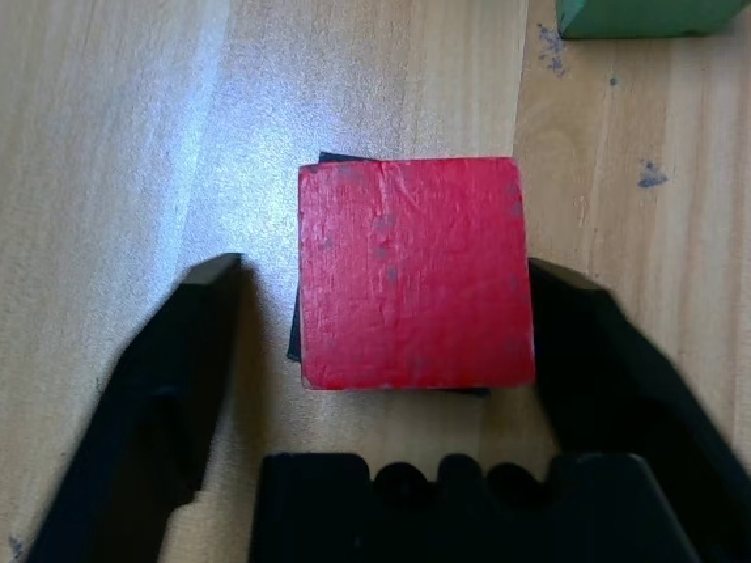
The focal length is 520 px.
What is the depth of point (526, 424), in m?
0.119
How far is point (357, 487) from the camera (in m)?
0.061
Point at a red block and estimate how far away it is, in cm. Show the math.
Pixel: (416, 301)
Endpoints: (300, 277), (526, 271)
Span in pixels = √((526 − 300)² + (277 − 271)²) = 226 px
Actual span ≈ 3.7 cm
Distance = focal length × actual span / span in pixels = 520 × 3.7 / 226 = 8.5 cm
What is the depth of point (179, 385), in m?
0.081
